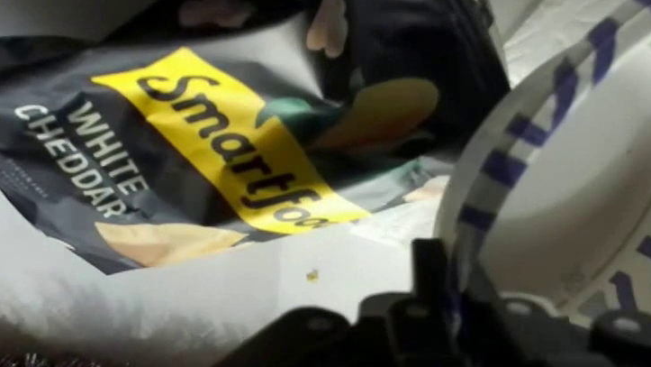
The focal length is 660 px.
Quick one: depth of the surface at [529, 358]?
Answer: Roughly 10.8 centimetres
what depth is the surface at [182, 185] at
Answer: Roughly 17.6 centimetres
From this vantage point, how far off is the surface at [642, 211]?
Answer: Roughly 19.4 centimetres
